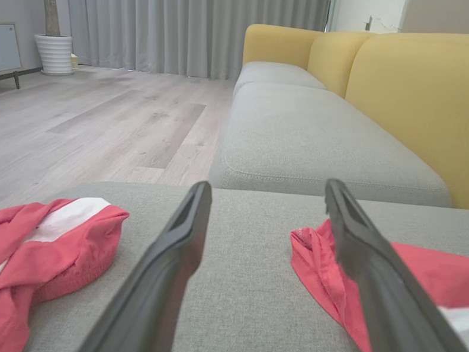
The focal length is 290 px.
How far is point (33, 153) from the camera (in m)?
1.283
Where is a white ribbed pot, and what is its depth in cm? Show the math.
Position in the image: (54, 45)
Edge pixels: (39, 55), (70, 53)
Apparent span = √((70 - 39)² + (55 - 53)²) = 31 px
Physical span ≈ 28.4 cm
Distance = focal length × physical span / apparent span = 290 × 28.4 / 31 = 265.7 cm
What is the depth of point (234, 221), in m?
0.378
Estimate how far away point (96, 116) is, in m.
1.834
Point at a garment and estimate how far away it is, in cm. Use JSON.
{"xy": [25, 254], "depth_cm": 23.3}
